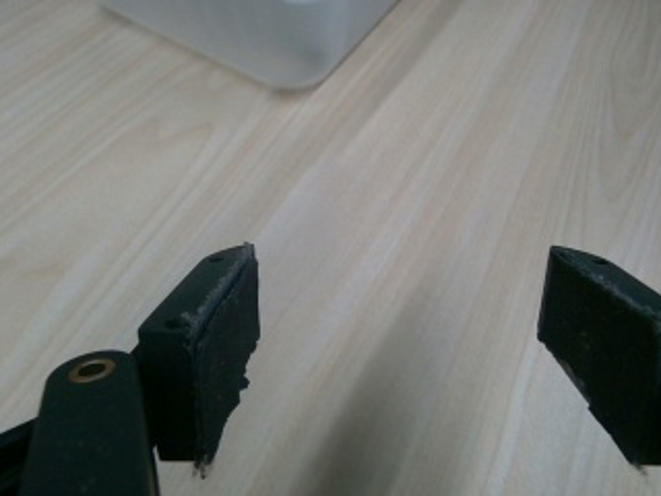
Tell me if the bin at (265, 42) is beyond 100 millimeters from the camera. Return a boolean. true
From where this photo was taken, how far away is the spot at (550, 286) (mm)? 92 millimeters
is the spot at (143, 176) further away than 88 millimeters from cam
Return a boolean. true
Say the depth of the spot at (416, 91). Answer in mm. 214 millimeters
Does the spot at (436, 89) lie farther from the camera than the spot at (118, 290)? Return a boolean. true
